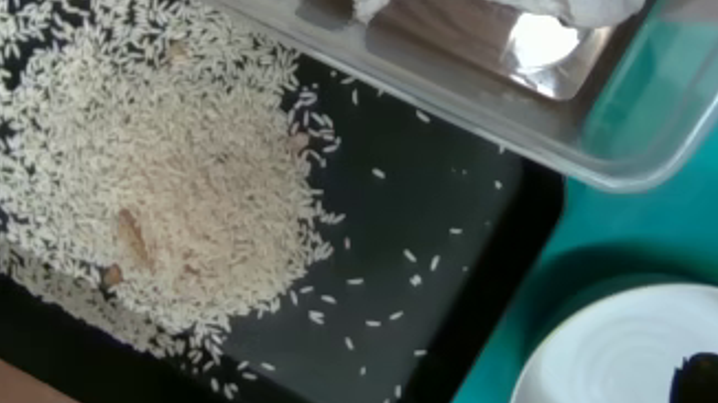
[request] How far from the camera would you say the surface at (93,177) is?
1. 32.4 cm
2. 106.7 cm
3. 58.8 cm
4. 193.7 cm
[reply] 1. 32.4 cm
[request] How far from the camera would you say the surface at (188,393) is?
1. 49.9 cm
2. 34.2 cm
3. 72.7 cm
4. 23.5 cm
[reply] 2. 34.2 cm
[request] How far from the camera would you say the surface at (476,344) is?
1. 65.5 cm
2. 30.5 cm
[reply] 2. 30.5 cm
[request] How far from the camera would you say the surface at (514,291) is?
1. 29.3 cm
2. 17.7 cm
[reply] 1. 29.3 cm
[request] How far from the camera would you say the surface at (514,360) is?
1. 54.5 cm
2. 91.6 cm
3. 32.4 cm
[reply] 3. 32.4 cm
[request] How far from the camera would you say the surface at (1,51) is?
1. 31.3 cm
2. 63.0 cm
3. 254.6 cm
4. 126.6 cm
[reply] 1. 31.3 cm
